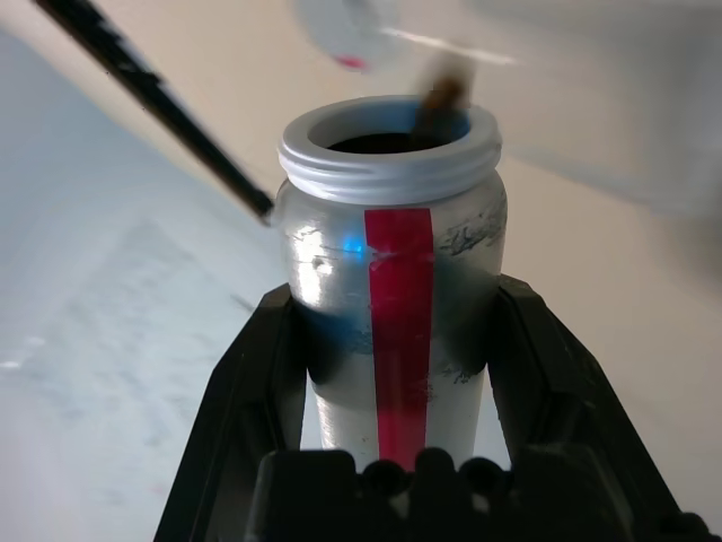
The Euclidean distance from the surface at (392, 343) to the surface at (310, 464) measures 3 centimeters.
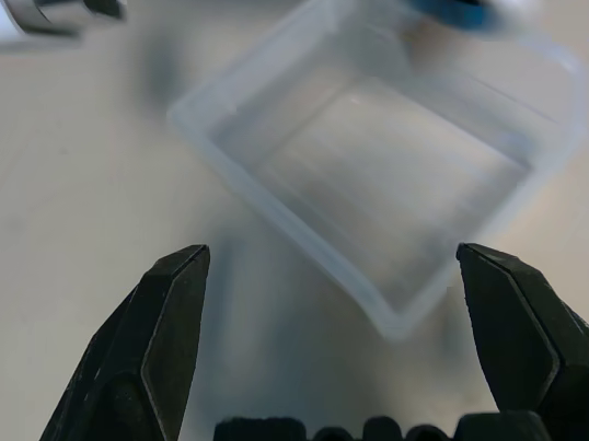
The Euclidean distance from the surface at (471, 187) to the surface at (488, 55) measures 7 centimeters.
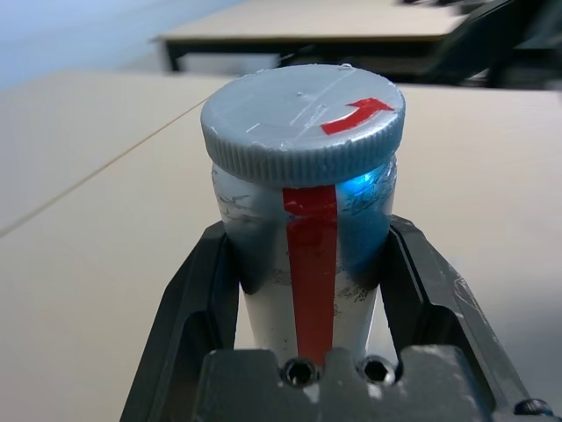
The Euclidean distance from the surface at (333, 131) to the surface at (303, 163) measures 1 centimeter.
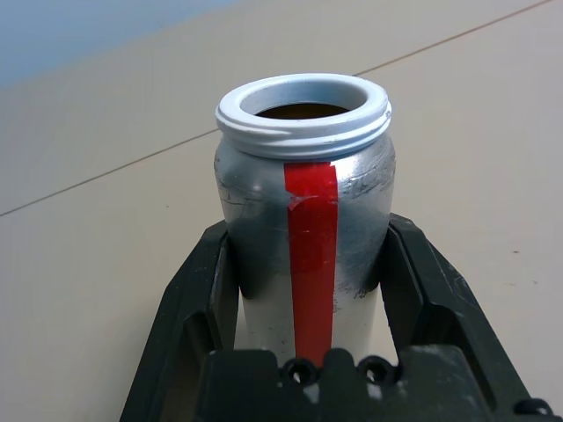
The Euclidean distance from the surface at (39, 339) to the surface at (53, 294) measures 3 centimeters.
